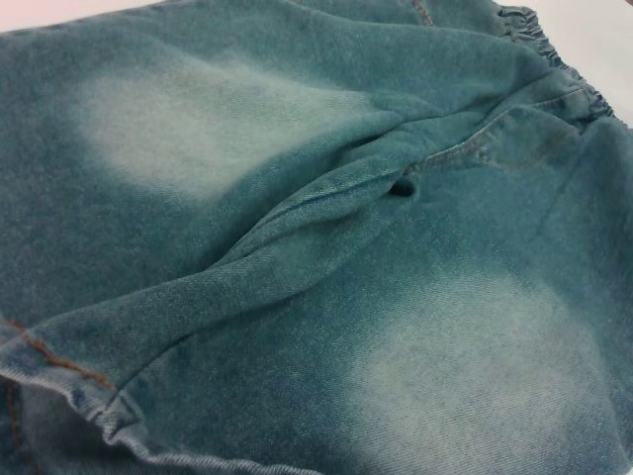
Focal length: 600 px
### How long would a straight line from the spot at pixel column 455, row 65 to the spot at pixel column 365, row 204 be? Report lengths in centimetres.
Approximately 17.9 centimetres.

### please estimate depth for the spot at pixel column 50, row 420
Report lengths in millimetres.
Somewhere near 197 millimetres.

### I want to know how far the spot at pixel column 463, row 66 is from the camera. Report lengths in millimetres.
Around 426 millimetres.

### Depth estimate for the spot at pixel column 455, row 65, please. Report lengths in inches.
I'd estimate 16.7 inches.

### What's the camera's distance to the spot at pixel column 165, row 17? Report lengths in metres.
Looks like 0.357 metres.

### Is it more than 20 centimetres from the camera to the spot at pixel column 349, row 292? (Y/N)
Y.

